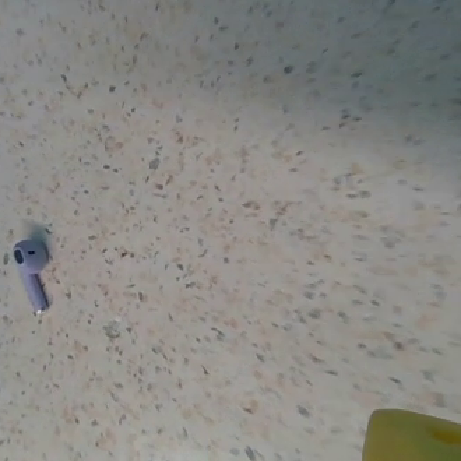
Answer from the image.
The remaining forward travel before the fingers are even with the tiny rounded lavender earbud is 14 centimetres.
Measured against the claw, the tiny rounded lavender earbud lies left.
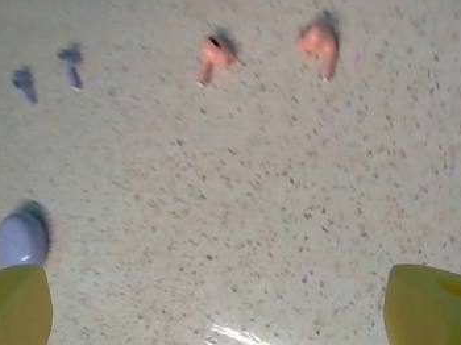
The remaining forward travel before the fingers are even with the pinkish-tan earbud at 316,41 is 20 centimetres.
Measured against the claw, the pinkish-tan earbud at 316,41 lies right.
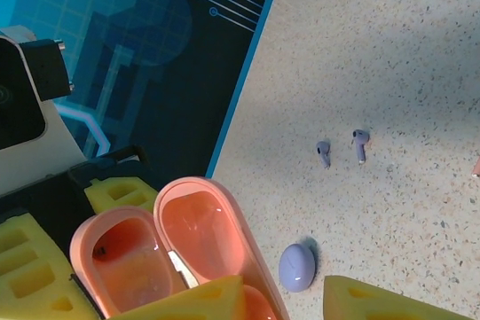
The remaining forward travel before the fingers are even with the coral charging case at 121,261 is 1 centimetre.
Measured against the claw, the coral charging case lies left.
